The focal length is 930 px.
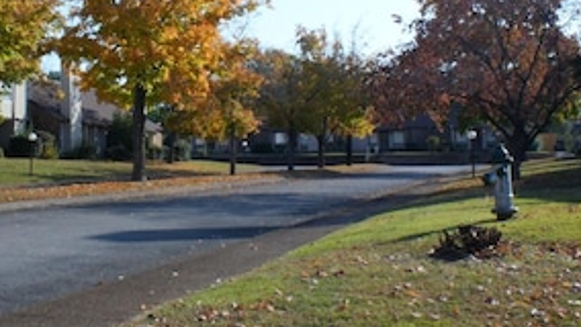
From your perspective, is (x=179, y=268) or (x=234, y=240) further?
(x=234, y=240)

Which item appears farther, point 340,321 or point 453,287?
point 453,287

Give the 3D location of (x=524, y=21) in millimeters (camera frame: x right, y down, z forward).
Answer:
(7200, -4438, 30117)

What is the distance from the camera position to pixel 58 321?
8886 mm

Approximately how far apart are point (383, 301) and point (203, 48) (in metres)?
23.8

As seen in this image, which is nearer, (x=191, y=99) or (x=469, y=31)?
(x=469, y=31)

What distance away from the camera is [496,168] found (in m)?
15.3

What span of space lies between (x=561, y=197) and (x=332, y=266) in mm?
10762

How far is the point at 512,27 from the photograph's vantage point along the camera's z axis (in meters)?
30.3

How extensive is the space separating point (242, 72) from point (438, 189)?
15967 millimetres

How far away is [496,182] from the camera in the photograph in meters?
15.4

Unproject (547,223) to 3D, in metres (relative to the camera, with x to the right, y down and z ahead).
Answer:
(3.73, 0.88, 14.34)

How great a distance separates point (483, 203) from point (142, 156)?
16.7m

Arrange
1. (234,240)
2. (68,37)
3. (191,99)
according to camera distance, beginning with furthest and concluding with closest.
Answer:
(191,99), (68,37), (234,240)

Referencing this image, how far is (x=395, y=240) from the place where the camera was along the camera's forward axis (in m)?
13.7

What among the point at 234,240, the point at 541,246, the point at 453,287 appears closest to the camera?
the point at 453,287

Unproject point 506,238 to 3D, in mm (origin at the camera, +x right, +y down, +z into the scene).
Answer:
(2809, 980, 12797)

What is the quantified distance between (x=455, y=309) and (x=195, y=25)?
24.3 metres

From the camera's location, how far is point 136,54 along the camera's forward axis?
29566 mm

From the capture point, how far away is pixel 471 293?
8870mm

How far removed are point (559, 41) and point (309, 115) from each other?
26092 millimetres

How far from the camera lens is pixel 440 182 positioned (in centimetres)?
3618

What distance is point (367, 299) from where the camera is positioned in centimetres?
869
